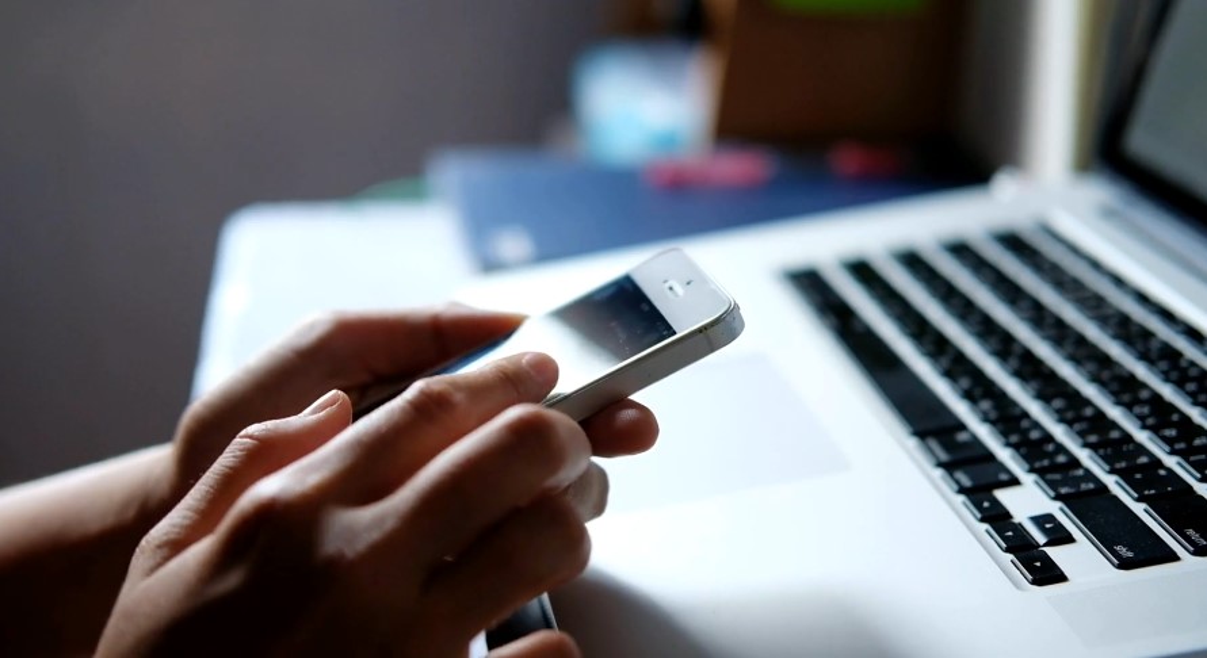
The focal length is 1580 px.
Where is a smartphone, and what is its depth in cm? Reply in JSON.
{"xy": [621, 333], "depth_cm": 42.9}
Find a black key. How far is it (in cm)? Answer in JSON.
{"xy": [879, 360], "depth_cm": 47.7}
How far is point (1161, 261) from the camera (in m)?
0.51
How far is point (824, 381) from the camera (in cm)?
47.2
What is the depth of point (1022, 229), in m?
0.55
